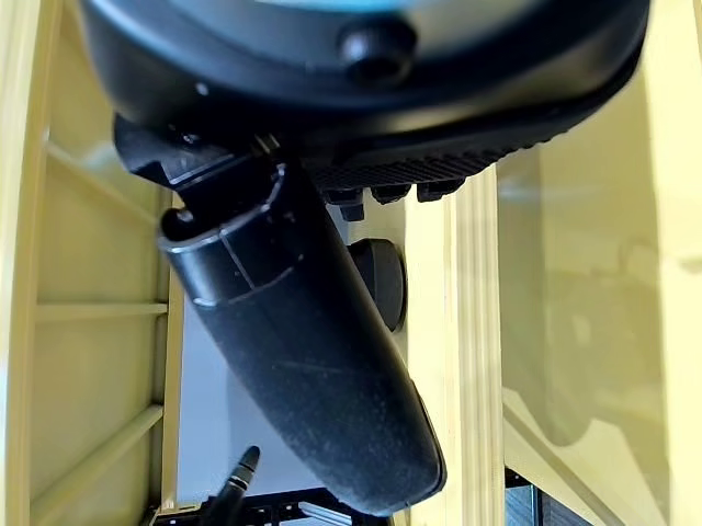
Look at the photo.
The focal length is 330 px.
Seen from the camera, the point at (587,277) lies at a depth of 60.5 cm.
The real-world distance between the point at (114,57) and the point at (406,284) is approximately 41.3 cm.
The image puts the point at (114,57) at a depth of 4.6 cm.
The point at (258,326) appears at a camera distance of 6.9 cm.
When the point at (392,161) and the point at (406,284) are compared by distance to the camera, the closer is the point at (392,161).
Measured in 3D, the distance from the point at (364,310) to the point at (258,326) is 2.5 cm.
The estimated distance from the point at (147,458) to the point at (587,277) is 87.0 cm.
